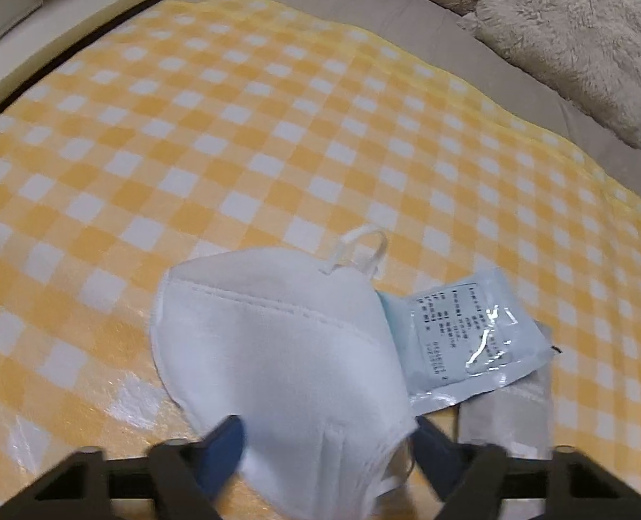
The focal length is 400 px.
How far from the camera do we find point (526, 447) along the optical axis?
0.524 feet

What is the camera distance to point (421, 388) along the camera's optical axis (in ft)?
0.581

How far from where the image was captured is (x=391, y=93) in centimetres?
33.4

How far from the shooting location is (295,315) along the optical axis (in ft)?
0.451

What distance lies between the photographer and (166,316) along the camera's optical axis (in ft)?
0.519

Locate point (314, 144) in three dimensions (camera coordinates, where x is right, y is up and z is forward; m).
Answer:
(-0.004, 0.079, 0.266)

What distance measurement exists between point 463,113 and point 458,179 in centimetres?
10.6

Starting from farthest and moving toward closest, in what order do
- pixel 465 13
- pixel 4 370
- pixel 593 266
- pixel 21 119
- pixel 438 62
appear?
pixel 465 13 > pixel 438 62 > pixel 593 266 > pixel 21 119 > pixel 4 370

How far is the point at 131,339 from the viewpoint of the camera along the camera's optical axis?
16.0 centimetres

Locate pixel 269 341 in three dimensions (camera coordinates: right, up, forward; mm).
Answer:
(-18, -28, 134)

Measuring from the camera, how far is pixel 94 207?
0.192 m

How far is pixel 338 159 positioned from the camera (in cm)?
26.4

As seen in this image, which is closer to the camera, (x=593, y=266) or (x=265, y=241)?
(x=265, y=241)

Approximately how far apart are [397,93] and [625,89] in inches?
16.34

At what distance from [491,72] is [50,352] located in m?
0.546

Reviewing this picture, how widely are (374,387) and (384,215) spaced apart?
5.75 inches

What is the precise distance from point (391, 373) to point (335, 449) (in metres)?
0.032

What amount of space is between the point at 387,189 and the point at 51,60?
0.310 m

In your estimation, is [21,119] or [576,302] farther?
[576,302]

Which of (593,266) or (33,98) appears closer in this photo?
(33,98)

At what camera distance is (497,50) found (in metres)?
0.515

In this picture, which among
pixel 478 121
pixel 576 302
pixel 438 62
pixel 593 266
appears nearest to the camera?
pixel 576 302

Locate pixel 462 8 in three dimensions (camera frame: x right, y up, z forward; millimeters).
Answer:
(239, 455, 568)
